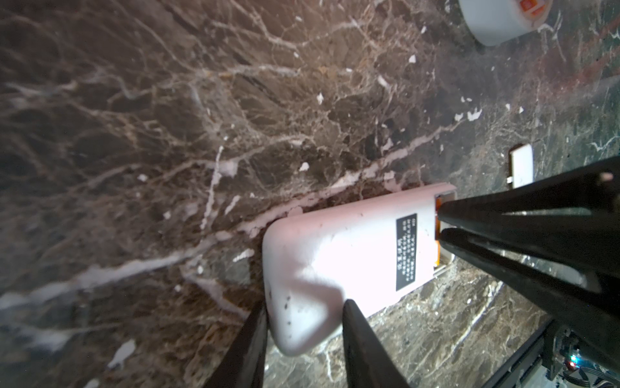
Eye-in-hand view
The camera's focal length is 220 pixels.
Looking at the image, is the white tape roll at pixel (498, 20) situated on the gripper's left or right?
right
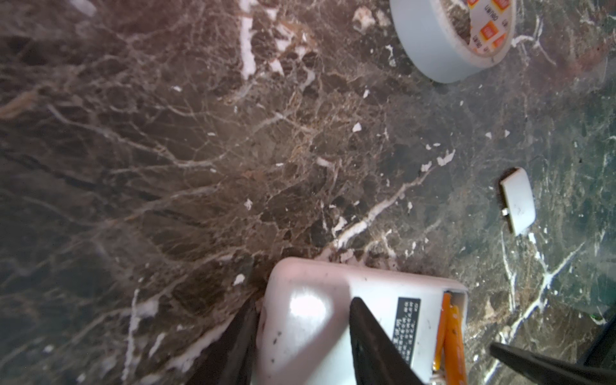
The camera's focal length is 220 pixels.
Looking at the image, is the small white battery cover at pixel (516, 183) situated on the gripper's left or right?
right
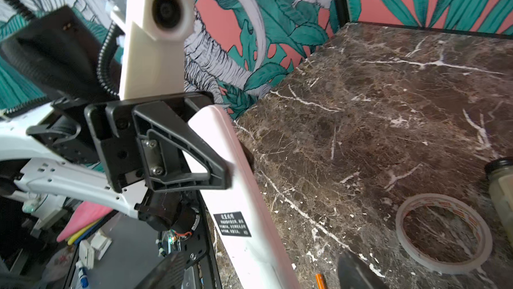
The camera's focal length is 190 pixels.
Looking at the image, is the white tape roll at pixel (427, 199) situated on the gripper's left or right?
right
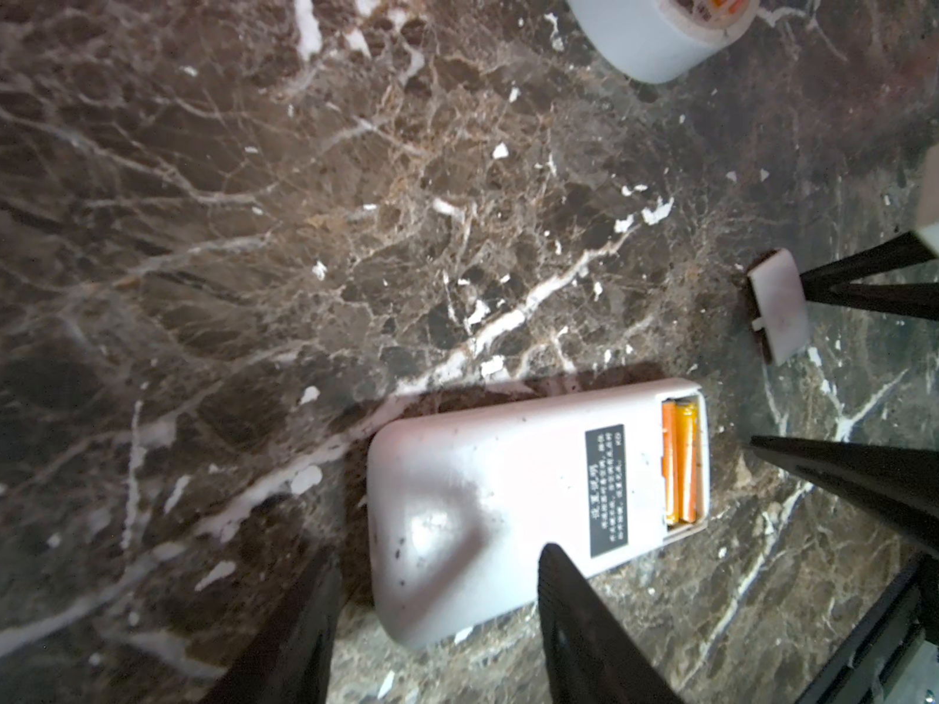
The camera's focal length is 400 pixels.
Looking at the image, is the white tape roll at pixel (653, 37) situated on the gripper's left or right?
right
